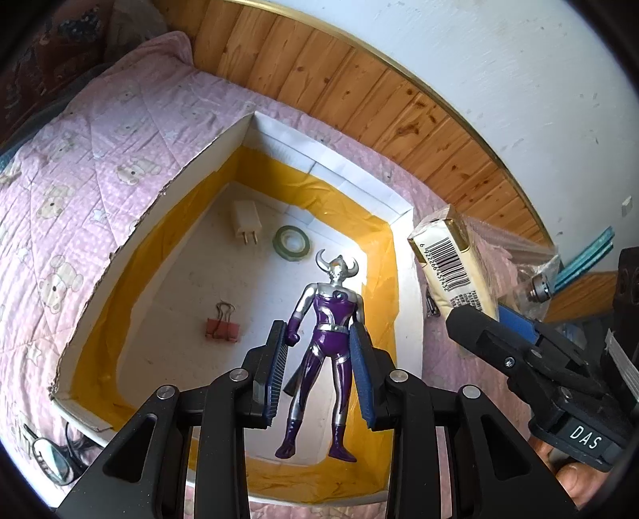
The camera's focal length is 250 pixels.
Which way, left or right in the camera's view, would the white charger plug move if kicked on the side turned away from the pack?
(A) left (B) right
(B)
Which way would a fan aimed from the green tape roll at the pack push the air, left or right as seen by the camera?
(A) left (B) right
(B)
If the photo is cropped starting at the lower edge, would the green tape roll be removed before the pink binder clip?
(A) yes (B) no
(B)
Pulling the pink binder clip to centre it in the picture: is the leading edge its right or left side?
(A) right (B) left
(A)
